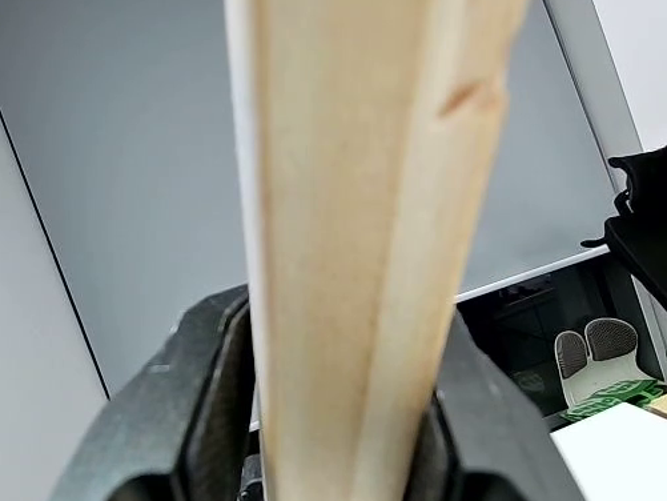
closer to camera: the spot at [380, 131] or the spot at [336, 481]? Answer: The spot at [380, 131].
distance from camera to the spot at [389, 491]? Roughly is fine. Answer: Approximately 3 in.
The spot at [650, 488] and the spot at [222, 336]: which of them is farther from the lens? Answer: The spot at [650, 488].
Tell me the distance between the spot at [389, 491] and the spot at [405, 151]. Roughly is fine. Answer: Approximately 2 in.
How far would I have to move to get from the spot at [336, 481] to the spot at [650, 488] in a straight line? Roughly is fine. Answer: Approximately 23 in.
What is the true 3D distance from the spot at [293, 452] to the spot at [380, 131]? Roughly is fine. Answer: Approximately 2 in.
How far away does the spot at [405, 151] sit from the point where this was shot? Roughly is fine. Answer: Approximately 2 in.
